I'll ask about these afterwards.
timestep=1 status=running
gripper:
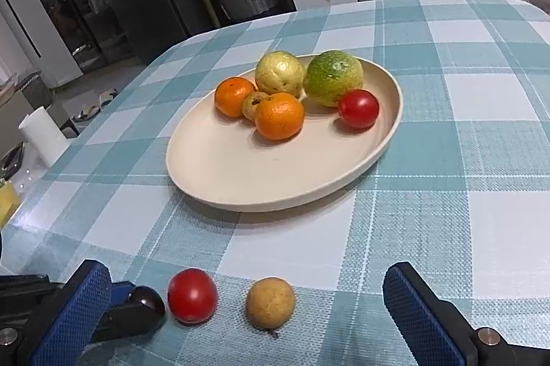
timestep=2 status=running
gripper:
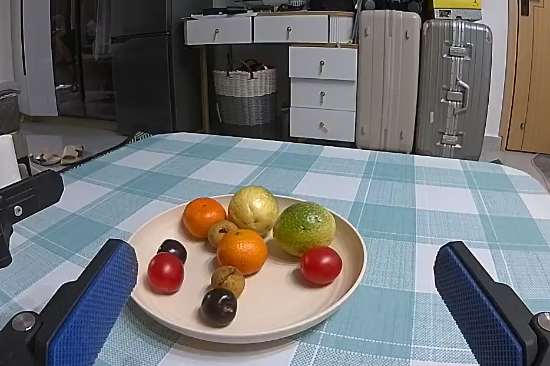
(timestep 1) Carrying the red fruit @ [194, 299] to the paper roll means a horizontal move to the left in the frame.
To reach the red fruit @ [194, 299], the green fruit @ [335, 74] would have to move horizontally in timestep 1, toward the left.
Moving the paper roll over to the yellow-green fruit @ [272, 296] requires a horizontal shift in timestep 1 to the right.
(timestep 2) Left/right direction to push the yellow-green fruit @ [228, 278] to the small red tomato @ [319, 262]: right.
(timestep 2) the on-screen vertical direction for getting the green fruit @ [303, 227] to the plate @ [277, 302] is down
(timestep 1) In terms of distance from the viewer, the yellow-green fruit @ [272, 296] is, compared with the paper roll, closer.
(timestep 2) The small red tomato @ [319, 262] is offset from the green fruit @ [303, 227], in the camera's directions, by 0.5 inches to the right, 0.9 inches down and 1.0 inches back.
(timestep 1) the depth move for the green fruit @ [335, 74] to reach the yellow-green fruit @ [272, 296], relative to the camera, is closer
